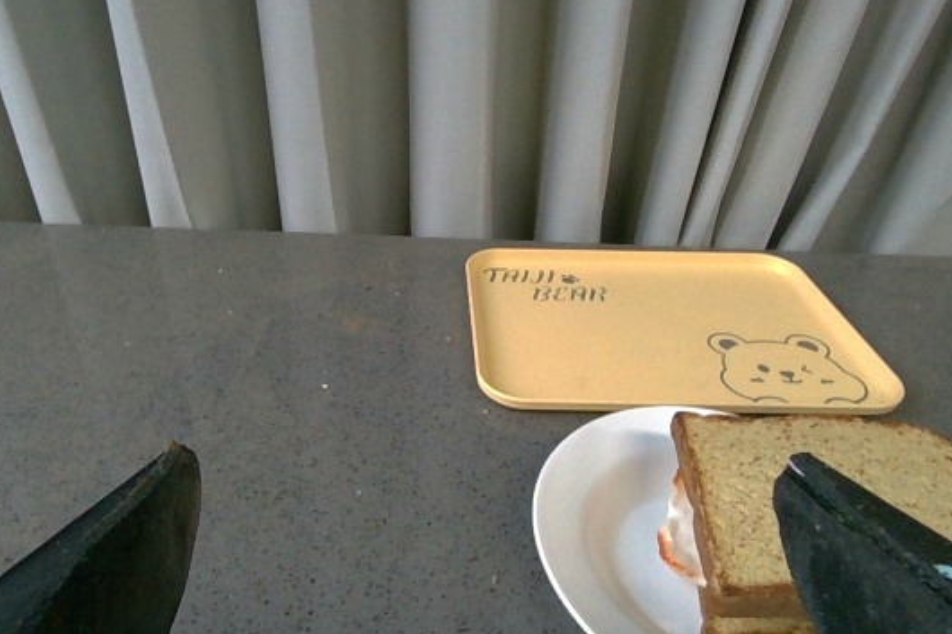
Sideways move to line up with the plate at (599, 546), please. Measure in centimeters.
From here, 8.7 centimeters right.
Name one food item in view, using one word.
Sandwich
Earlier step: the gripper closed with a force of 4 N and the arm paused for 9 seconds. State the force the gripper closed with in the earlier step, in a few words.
A force of 4 N
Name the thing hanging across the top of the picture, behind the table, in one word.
Curtain
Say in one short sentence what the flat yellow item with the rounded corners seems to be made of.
It seems to be made of plastic.
Can you tell how far the plate at (599, 546) is from the camera (centimeters)?
Somewhere near 37.8 centimeters.
